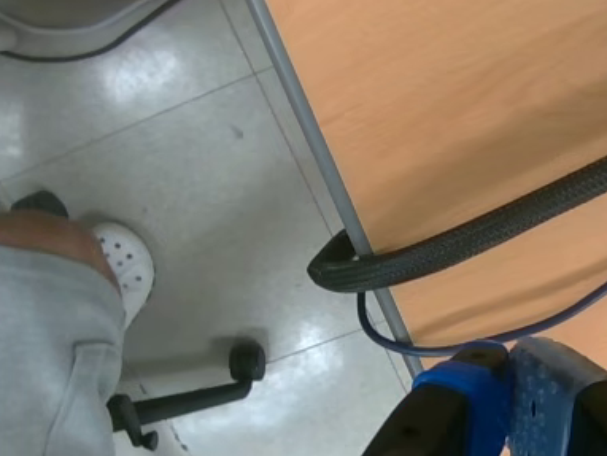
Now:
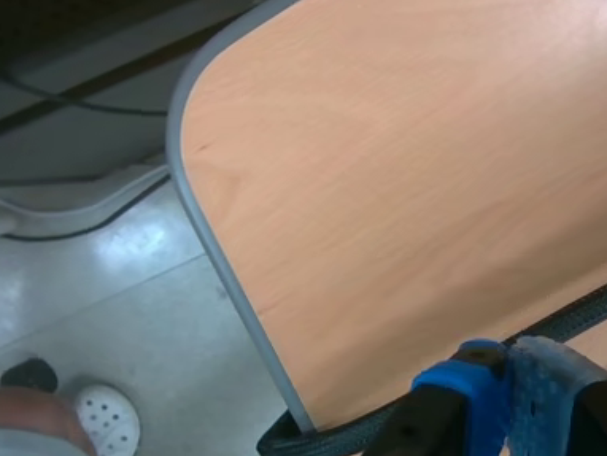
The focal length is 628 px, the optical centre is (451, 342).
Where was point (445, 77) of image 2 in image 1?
out of view
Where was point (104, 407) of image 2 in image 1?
[117, 246]
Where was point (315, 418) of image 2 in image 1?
[373, 241]
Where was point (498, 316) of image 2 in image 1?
[573, 144]
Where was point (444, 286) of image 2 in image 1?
[518, 108]
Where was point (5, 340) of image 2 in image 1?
[12, 170]
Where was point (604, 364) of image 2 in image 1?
out of view
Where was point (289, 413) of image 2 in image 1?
[346, 235]
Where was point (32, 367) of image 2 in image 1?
[42, 200]
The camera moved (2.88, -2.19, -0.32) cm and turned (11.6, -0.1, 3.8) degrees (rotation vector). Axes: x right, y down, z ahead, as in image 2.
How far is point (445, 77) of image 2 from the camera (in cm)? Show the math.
Match in image 1: out of view, so can't triangulate
Depth by eye ≈ 27.1 cm
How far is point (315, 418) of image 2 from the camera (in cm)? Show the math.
Match in image 1: (373, 241)
Lens distortion: small
With the camera's turn undone = (373, 241) rotated by (-11.6, 0.1, -3.8) degrees = (373, 374)
Disparity in x = 373 − 315 = 58 px
Pixels from centre = 373 − 451 = -78 px
Depth = (focal length × move right − pixels from centre × move ahead) ÷ disparity = (628 × 2.88 − (-78) × (-0.32)) ÷ 58 = (1808.64 − 24.96) ÷ 58 = 1783.68 ÷ 58 = 30.8 cm
